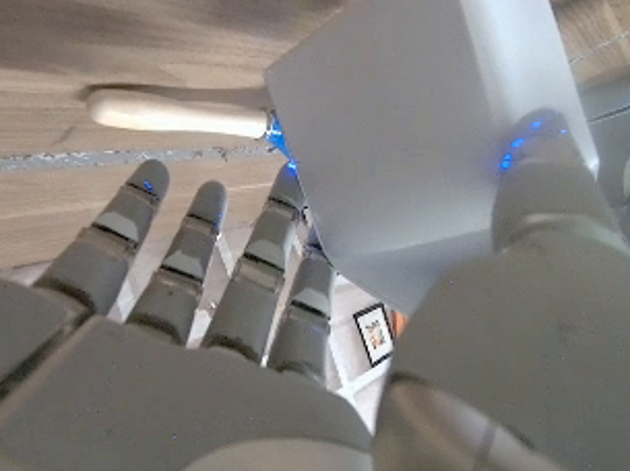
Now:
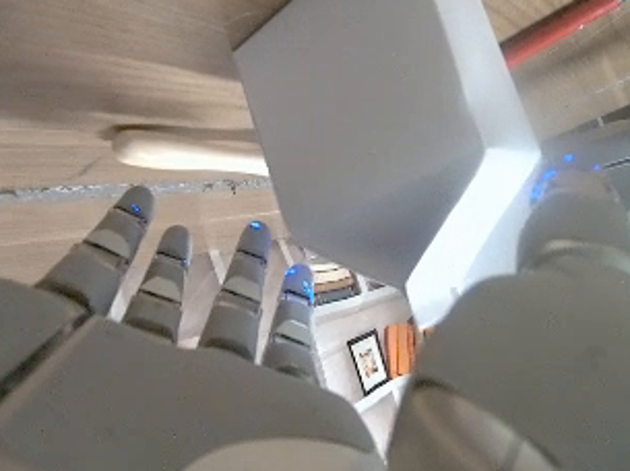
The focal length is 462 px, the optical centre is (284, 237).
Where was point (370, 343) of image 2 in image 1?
[376, 315]
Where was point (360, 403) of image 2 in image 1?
[367, 375]
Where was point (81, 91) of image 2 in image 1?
[46, 46]
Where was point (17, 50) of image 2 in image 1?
out of view
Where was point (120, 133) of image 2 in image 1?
[96, 93]
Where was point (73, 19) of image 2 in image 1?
out of view
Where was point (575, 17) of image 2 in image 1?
out of view
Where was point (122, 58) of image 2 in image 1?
[83, 7]
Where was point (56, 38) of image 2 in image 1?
out of view
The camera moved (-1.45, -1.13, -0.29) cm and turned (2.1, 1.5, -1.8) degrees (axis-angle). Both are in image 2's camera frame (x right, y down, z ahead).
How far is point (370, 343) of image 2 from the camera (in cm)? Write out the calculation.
Same point in image 1: (376, 315)
Lens distortion: small, but non-square pixels can throw off triangulation
Depth ≈ 86.7 cm
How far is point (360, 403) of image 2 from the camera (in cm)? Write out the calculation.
Same point in image 1: (367, 375)
Lens distortion: small, but non-square pixels can throw off triangulation
Depth ≈ 79.1 cm
